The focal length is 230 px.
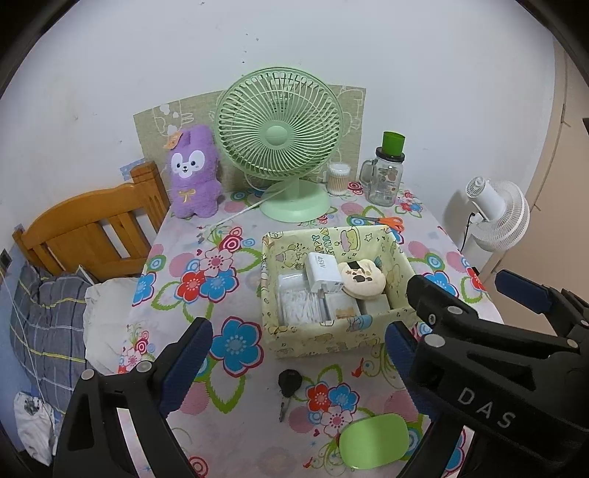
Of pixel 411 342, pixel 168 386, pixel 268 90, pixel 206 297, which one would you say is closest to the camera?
pixel 168 386

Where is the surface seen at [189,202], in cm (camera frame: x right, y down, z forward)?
(-25.6, -12.9, 48.2)

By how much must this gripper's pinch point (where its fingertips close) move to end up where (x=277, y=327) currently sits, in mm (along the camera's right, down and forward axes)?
(-20, 36, 91)

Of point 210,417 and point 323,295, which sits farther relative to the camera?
point 323,295

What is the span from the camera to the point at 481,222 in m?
0.617

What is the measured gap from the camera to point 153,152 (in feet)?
1.534

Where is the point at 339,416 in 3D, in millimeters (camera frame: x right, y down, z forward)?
(54, 204, 234)

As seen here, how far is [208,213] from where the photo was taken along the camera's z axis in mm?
515

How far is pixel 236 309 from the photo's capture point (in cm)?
34.8

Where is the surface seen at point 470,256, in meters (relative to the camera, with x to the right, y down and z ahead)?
(1.072, -0.004, 1.102)

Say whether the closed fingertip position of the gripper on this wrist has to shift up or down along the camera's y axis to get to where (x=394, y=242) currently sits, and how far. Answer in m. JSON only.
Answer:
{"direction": "up", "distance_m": 0.056}

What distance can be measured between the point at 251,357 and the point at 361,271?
0.210m

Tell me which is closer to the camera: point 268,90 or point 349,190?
point 268,90

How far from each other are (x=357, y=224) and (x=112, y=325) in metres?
0.607

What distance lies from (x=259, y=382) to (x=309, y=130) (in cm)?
37.5

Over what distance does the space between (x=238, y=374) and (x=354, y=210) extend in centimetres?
43.5

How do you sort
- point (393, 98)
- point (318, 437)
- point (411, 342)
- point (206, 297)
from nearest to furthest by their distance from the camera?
point (411, 342), point (318, 437), point (206, 297), point (393, 98)

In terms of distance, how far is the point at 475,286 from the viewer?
1.188 feet

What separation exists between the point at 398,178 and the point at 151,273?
23.41 inches

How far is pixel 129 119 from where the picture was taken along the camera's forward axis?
0.378 m

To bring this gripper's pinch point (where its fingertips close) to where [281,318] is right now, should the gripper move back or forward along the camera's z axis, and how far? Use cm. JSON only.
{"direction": "forward", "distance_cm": 18.5}

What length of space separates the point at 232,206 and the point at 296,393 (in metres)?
0.455

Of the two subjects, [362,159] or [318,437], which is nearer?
[318,437]

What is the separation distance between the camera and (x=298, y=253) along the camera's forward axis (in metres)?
0.348

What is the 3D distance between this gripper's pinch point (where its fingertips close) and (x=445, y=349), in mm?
90

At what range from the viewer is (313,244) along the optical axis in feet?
1.114

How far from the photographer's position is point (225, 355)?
0.294 m
